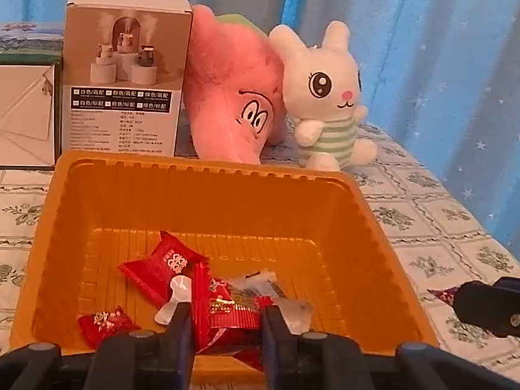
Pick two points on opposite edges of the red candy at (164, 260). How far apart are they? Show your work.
Actual size: about 5.1 cm
Edges: (138, 288), (182, 243)
Size in pixels = sqrt((182 - 138)^2 + (288 - 243)^2) = 63 px
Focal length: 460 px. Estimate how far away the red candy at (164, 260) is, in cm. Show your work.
Distance from the camera = focal length * actual size / size in pixels = 460 * 5.1 / 63 = 37.2 cm
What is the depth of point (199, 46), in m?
0.487
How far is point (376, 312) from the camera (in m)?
0.340
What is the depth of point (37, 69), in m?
0.421
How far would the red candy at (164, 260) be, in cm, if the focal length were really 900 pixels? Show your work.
Distance from the camera = focal length * actual size / size in pixels = 900 * 5.1 / 63 = 72.9 cm
